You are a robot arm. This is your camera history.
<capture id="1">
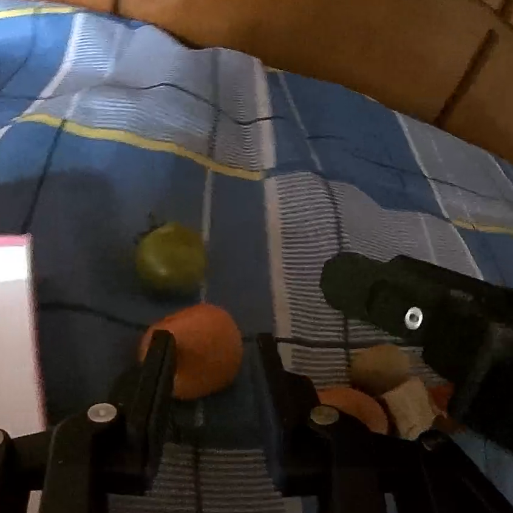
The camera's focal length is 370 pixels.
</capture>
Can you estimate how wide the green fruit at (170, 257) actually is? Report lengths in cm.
3.2
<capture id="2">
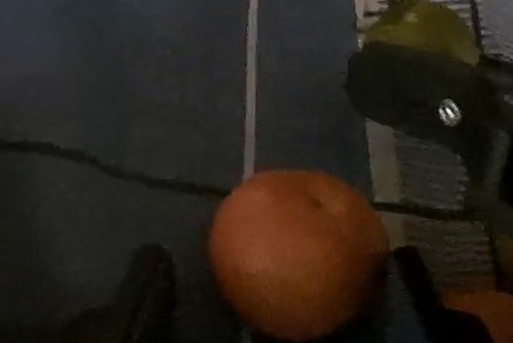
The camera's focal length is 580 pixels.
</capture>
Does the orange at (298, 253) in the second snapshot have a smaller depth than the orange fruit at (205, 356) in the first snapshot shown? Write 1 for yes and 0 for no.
1
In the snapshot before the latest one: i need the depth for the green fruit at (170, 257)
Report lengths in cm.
15.8
